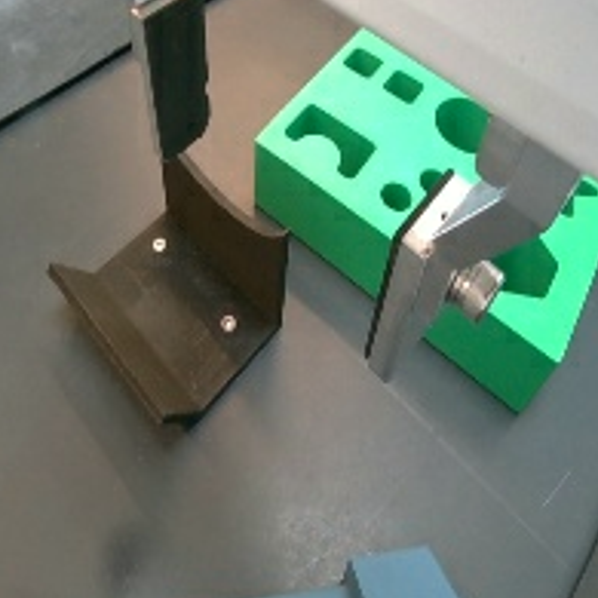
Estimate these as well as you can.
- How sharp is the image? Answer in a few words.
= Slightly soft and low-resolution
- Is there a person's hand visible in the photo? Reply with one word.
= No
- dist the point at (41, 305) to the point at (458, 317)? Report lengths in centimetres. Number only.
= 28.9
- Would you say the fixture at pixel (179, 311) lies more than 10 centimeters from where the camera is? True or false?
= true
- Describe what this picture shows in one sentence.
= A gripper's two fingers hang over a grey surface holding a black angled bracket with two screws and a green block with variously shaped holes, with part of a blue object at the bottom edge.
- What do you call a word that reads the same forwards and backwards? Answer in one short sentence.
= It is called a palindrome.
- Tell me the distance between the green board at pixel (360, 203) and the fixture at pixel (179, 311). Report lengths in centimetres. Number only.
= 13.7
